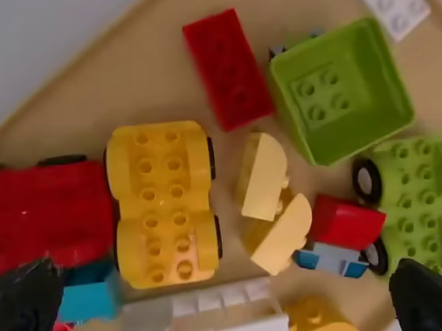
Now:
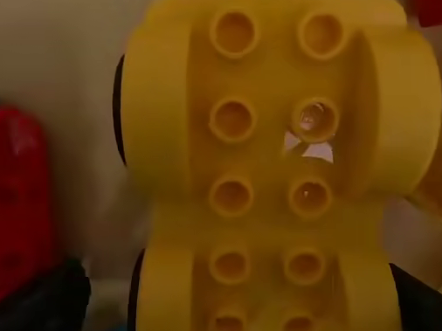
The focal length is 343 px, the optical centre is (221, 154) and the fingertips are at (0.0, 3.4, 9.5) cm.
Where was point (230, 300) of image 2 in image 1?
[153, 239]
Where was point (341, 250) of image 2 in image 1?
[192, 211]
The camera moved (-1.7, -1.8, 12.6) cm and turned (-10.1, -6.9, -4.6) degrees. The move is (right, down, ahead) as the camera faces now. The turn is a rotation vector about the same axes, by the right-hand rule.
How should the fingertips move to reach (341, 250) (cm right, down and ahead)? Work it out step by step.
Match in image 1: (192, 211)
Lens distortion: small
Without the rotation = (192, 211) rotated by (10.1, 6.9, 4.6) degrees = (232, 149)
Parallax in x = 232 − 341 = -109 px
Pixels from centre = 232 − 221 = 11 px
Depth = (focal length × move right − pixels from centre × move ahead) ÷ parallax = (343 × (-1.7) − 11 × 12.6) ÷ (-109) = (-583.1 − 138.6) ÷ (-109) = -721.7 ÷ (-109) = 6.6 cm
Right of the camera = (x − centre x) × depth ÷ focal length = (341 − 221) × 6.6 ÷ 343 = 2.3 cm
Down from the camera = (y − centre y) × depth ÷ focal length = (250 − 154) × 6.6 ÷ 343 = 1.8 cm
From the fingertips = (right, down, depth) − fingertips = (2.3, 1.8, 6.6) − (0.0, 3.4, 9.5) = (2.3, -1.6, -2.9) cm
Would closing now pinch that exact spot? no
